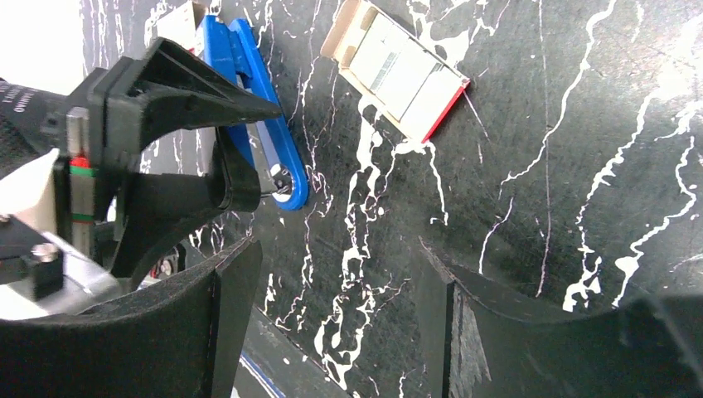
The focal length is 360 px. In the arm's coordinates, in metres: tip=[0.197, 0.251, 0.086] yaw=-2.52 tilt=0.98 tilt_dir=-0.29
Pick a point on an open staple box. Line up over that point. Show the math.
Open staple box: pixel (396, 73)
Where the gripper would land: (423, 218)
Error right in the image ≈ -0.008 m
Error up in the image ≈ 0.077 m
Image right, in the arm's axes = (cos(yaw), sin(yaw)) = (cos(-2.52), sin(-2.52)) = (-0.813, -0.582)
Image up, in the arm's axes = (-sin(yaw), cos(yaw)) = (0.582, -0.813)
Move = error right × image right + error up × image up = -0.008 × (-0.813, -0.582) + 0.077 × (0.582, -0.813) = (0.051, -0.058) m
New position = tip + move = (0.197, 0.251) + (0.051, -0.058) = (0.248, 0.193) m
Length of the move = √(0.051² + (-0.058)²) = 0.077 m
Lined up to begin with (within 0.02 m)? 0.077 ≥ 0.02, so no
